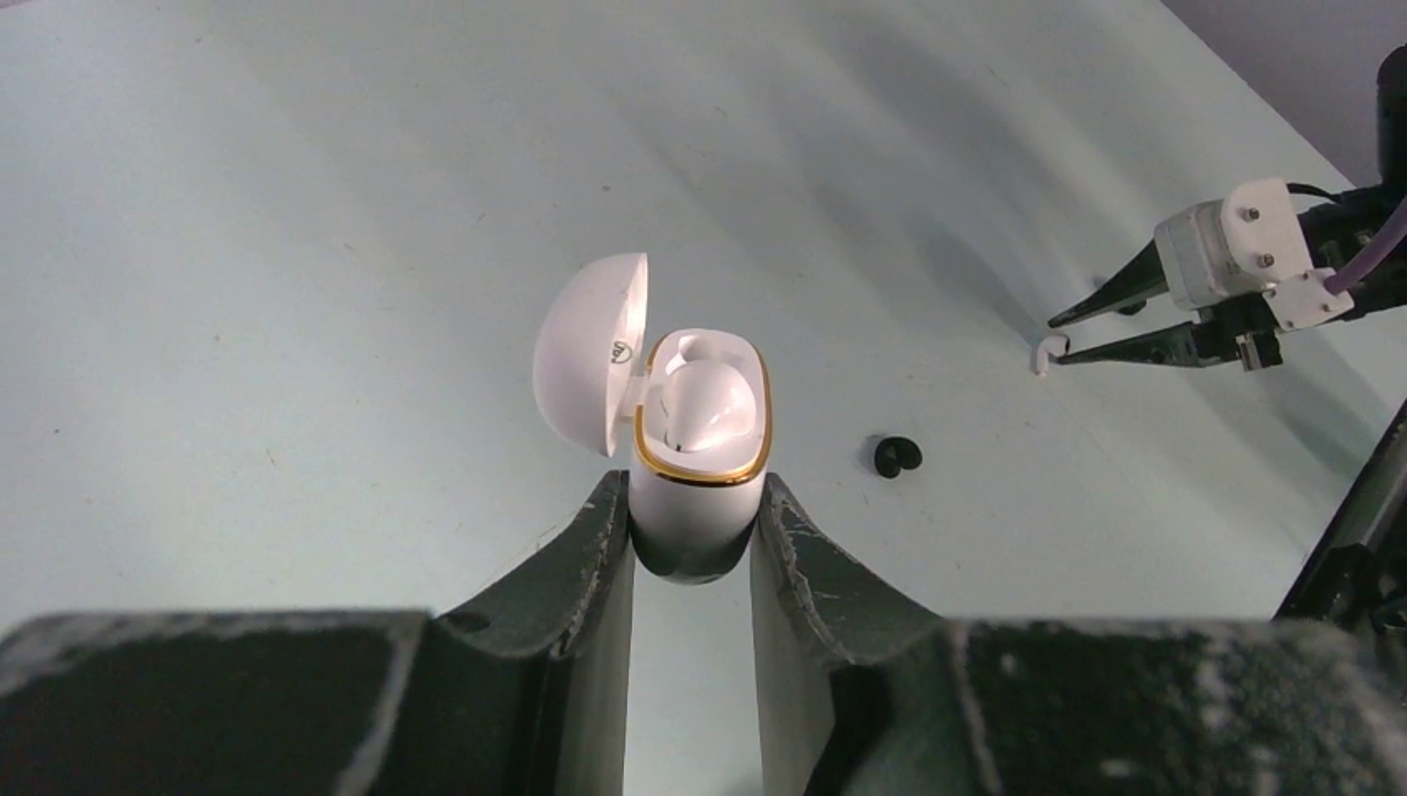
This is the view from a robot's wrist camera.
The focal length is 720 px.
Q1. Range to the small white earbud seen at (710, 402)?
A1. 112 millimetres, roughly.

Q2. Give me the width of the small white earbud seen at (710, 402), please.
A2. Roughly 15 millimetres.

